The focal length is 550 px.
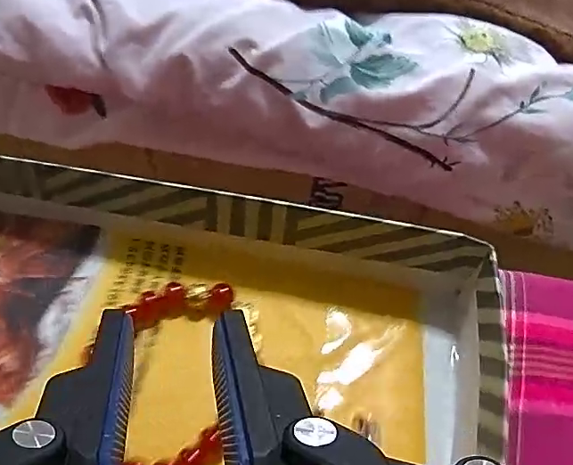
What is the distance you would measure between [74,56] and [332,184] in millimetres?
247

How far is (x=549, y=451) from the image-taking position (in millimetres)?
179

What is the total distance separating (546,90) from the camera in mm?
387

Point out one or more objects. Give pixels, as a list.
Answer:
- red bead bracelet (186, 395)

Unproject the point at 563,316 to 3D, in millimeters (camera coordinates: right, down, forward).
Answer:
(121, 37, 213)

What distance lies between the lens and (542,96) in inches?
15.21

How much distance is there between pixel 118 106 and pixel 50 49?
0.083 m

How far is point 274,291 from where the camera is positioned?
21.0cm

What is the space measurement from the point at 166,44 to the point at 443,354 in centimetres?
32.9

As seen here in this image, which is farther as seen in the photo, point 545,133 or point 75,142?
point 75,142

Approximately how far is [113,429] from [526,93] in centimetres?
39.6

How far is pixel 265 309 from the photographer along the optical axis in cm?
20.5

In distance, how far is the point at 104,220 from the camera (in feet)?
0.704

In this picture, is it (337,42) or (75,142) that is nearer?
(337,42)

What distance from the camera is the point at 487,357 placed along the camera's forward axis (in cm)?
17.4

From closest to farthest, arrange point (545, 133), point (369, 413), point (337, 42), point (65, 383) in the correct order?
point (65, 383)
point (369, 413)
point (545, 133)
point (337, 42)

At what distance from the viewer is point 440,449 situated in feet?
0.582

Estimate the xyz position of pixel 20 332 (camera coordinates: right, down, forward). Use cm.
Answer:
(-9.9, 4.0, 18.8)
